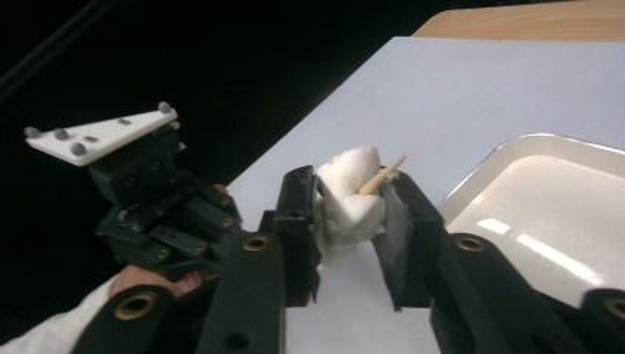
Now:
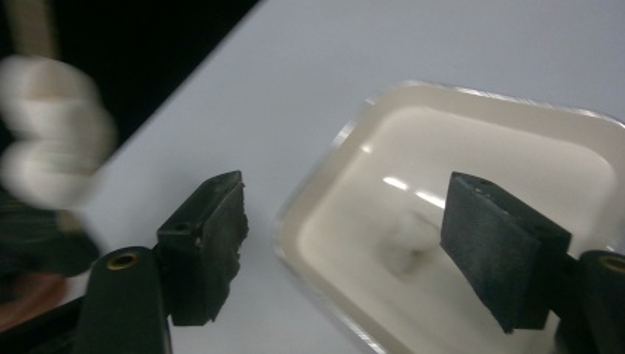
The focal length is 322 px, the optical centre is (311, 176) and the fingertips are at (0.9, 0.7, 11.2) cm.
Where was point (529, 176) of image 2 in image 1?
out of view
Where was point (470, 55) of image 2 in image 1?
[607, 112]
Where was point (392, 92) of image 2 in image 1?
[520, 140]
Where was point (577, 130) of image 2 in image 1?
out of view
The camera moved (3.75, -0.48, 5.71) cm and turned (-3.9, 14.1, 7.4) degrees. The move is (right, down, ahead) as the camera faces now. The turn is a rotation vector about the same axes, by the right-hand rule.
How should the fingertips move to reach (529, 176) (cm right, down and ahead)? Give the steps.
Same point in image 1: out of view, so can't triangulate
Depth ≈ 16.8 cm
Right of the camera = (x − centre x) × depth / focal length = (529 − 311) × 16.8 / 322 = 11.4 cm
Down from the camera = (y − centre y) × depth / focal length = (176 − 176) × 16.8 / 322 = 0.0 cm
From the fingertips = (right, down, depth) − fingertips = (11.4, 0.0, 16.8) − (0.9, 0.7, 11.2) = (10.5, -0.7, 5.6) cm
Would closing now pinch that exact spot? no
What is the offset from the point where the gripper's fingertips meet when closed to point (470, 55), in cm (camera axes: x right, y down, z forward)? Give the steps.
Same point in image 1: (607, 112)
Lens distortion: small
Corrected for the turn = (607, 112) rotated by (3.9, -14.1, -7.4) degrees = (480, 73)
Parallax in y = 73 − 55 = 18 px
Pixels from centre = 73 − 176 = -103 px
Depth = (focal length × move down − pixels from centre × move ahead) / parallax = (322 × (-0.48) − (-103) × 5.71) / 18 = (-154.56 − (-588.13)) / 18 = 433.57 / 18 = 24.1 cm
Right of the camera ≈ 12.0 cm
Down from the camera ≈ -9.2 cm
From the fingertips = (right, down, depth) − fingertips = (12.0, -9.2, 24.1) − (0.9, 0.7, 11.2) = (11.1, -9.9, 12.9) cm
Would closing now pinch that exact spot? no
